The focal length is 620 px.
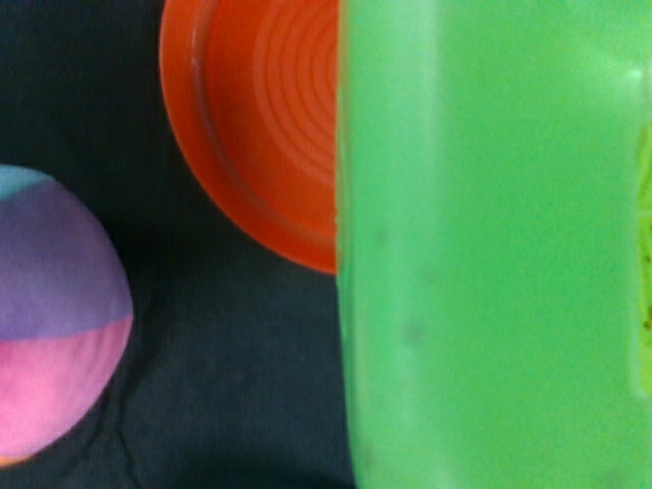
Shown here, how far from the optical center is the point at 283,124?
0.28m

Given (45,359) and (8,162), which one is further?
(8,162)

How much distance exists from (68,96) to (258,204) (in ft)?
0.33

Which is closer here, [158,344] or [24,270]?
[24,270]

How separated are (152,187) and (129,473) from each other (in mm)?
130

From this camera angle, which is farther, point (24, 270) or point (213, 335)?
point (213, 335)

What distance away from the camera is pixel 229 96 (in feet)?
0.92

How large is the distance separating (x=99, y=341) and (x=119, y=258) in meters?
0.06

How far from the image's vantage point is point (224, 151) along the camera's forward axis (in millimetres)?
276

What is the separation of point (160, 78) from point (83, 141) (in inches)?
1.77

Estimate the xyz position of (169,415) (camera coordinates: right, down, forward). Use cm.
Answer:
(-7.1, 7.7, 28.2)

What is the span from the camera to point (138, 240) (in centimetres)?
28.2

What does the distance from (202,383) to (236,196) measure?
8.7cm

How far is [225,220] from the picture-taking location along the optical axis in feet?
0.92

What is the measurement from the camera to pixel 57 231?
21.9 cm

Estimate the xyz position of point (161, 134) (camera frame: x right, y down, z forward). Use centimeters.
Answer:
(-7.5, -5.0, 28.2)

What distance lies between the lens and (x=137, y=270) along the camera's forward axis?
0.28m

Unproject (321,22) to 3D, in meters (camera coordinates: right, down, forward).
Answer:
(-0.003, -0.099, 0.278)

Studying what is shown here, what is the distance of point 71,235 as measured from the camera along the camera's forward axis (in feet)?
0.73

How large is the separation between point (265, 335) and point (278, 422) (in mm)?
40

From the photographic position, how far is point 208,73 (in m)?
0.28
